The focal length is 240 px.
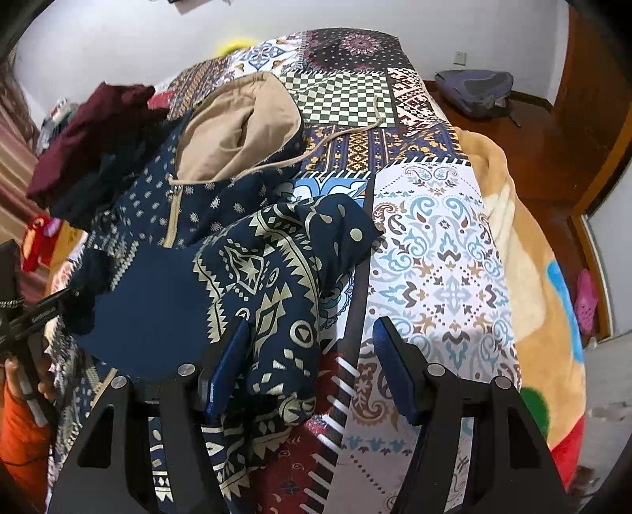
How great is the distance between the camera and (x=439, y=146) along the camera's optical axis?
0.667 ft

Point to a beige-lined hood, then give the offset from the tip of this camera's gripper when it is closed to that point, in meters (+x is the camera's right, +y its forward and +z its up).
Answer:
(224, 131), offset (-0.111, 0.144, 0.210)

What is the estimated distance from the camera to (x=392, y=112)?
1.056ft

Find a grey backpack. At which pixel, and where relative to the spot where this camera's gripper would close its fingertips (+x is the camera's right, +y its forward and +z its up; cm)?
(474, 91), offset (81.3, 62.6, 87.8)

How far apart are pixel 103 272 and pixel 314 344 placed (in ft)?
1.003

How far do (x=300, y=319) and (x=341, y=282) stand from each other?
44 mm

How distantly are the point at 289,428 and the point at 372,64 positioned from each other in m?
0.597

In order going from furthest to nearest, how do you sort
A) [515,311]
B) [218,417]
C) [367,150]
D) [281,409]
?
[367,150] > [515,311] > [281,409] > [218,417]

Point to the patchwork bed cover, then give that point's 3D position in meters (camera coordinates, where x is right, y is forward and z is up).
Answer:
(434,237), at (0.083, 0.144, 0.017)

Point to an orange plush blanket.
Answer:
(513,197)

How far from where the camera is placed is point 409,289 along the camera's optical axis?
0.424 ft

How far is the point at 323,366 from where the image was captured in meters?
0.114

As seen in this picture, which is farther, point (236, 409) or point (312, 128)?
point (312, 128)

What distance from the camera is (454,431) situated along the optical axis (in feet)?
0.147

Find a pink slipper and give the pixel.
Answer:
(584, 300)

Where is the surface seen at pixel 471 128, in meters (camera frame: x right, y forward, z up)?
(0.800, 0.853, 0.659)

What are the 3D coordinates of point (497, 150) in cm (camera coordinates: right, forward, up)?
(21.6, 19.2, 12.9)

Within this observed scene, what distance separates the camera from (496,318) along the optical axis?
0.106 metres

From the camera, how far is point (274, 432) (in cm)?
9.3

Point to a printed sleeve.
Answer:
(273,285)

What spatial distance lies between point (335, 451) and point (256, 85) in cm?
46.3

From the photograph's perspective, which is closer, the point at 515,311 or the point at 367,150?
the point at 515,311

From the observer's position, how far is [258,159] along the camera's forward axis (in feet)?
0.851
